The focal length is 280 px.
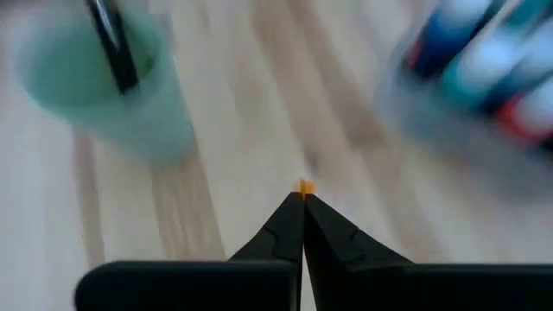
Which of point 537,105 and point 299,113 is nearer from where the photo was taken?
point 537,105

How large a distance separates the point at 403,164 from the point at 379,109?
0.055 m

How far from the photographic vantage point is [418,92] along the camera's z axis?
10.32 inches

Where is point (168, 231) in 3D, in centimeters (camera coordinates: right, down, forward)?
(-8.5, 5.9, 21.8)

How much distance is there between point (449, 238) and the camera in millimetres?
220

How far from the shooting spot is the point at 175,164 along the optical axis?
237mm

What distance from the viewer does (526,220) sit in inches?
8.87

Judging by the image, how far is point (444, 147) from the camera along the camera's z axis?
24.5 cm

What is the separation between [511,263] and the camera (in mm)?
214

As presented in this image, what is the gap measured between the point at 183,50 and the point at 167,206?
0.153 meters

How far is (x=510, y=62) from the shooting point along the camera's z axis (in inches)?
6.73

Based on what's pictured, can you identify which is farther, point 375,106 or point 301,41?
point 301,41

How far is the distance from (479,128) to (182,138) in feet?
0.848

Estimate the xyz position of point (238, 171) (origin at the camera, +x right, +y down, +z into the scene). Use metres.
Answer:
(-0.032, 0.012, 0.235)

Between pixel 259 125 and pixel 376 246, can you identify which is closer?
pixel 376 246

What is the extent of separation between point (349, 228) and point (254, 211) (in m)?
0.156

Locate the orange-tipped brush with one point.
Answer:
(304, 187)

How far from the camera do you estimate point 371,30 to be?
28.7 centimetres
